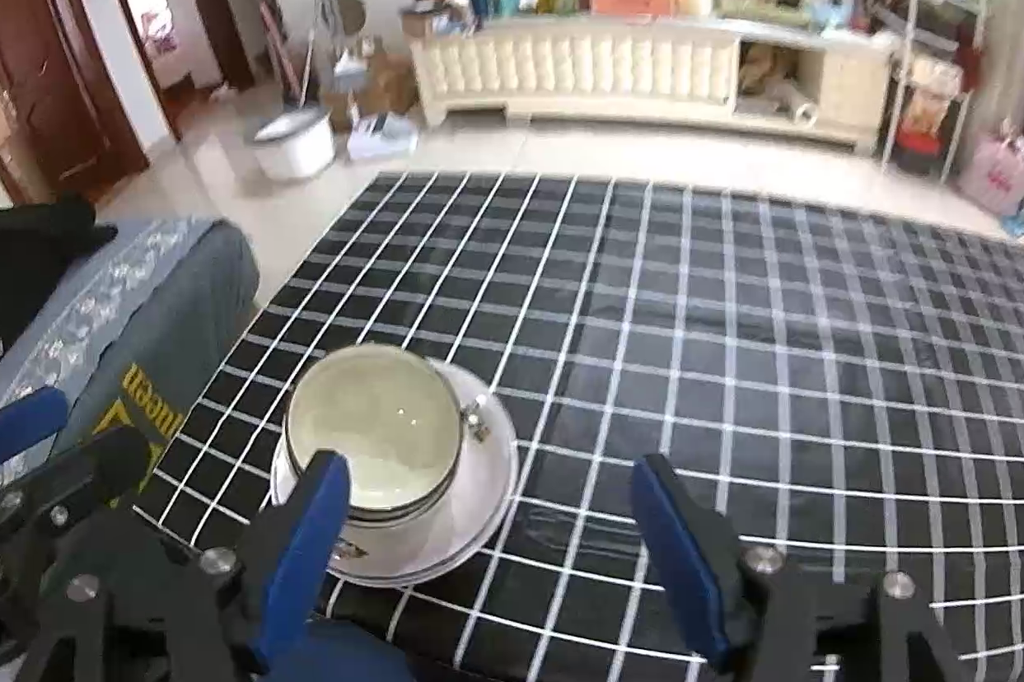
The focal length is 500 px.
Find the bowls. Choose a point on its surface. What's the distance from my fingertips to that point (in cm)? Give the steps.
Where the fingertips would meet: at (491, 465), depth ≈ 12.9 cm
Bowls: at (372, 427), depth ≈ 27.8 cm
Forward = object depth - fingertip depth = 27.8 - 12.9 = 14.9 cm
Right of the fingertips ≈ -6.6 cm
Down from the fingertips ≈ 2.1 cm
Distance = sqrt(forward^2 + right^2 + down^2) = sqrt(14.9^2 + (-6.6)^2 + 2.1^2) = 16.4 cm
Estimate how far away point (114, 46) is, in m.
1.875
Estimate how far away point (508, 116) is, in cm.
173.9
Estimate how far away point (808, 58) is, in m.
1.352
